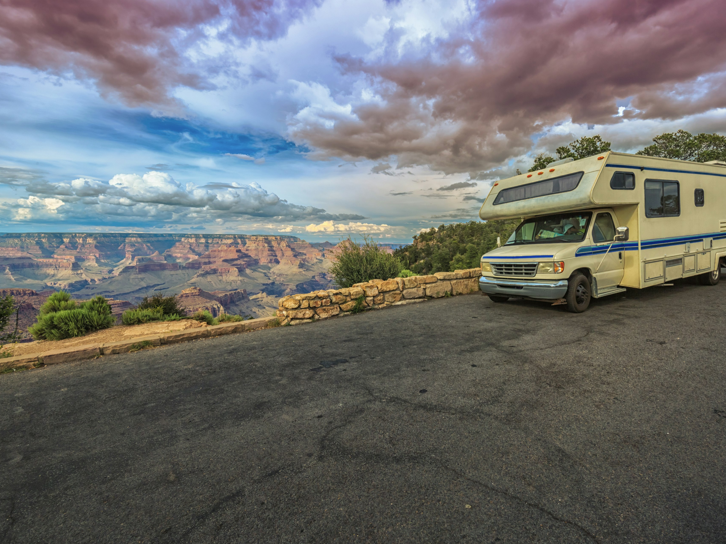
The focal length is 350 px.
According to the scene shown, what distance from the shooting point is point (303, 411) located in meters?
3.47

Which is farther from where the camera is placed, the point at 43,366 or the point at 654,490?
the point at 43,366

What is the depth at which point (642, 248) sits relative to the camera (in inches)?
281

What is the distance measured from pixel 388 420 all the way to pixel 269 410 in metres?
1.24

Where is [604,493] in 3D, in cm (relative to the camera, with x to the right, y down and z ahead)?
(153, 140, 211)

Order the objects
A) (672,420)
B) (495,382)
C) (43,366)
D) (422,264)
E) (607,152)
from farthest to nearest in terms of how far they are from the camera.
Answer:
(422,264) → (607,152) → (43,366) → (495,382) → (672,420)

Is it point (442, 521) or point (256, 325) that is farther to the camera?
point (256, 325)

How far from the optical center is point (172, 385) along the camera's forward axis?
444cm

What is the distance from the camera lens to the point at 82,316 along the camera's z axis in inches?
322

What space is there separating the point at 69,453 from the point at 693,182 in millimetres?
12116

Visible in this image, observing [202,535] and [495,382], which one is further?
[495,382]

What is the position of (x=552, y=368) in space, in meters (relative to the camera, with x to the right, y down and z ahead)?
(2.36, 1.20, 4.17)

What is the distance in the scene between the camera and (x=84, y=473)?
9.01 feet

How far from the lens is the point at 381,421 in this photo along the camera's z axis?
10.3 ft

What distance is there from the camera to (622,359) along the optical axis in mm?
4300

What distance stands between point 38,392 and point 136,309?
5816mm

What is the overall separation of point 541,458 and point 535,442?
196 millimetres

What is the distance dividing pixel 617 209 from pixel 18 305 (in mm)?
13449

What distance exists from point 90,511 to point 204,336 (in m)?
4.57

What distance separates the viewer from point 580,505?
6.64 ft

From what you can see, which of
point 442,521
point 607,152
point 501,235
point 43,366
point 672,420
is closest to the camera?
point 442,521

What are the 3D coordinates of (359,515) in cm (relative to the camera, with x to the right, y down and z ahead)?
(-1, 146, 207)

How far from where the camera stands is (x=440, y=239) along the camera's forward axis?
4582 centimetres
